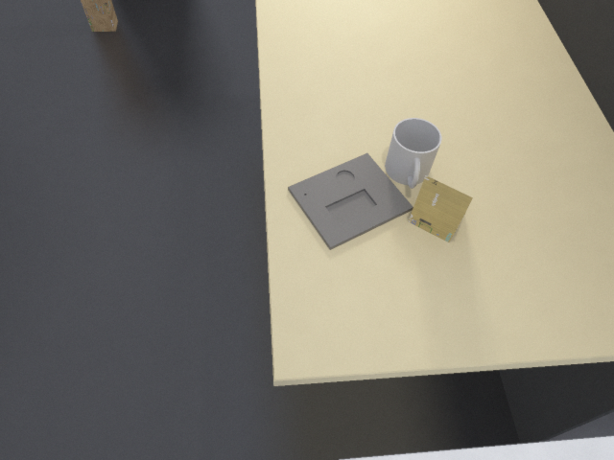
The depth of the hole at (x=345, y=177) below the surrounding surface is 0.004 meters.
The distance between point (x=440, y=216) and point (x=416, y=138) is 0.194 meters.
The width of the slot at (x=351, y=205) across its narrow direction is 0.043 meters.
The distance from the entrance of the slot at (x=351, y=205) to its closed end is 0.007 meters.
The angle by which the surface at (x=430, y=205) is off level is 90°.
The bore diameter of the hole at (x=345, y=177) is 0.035 meters.
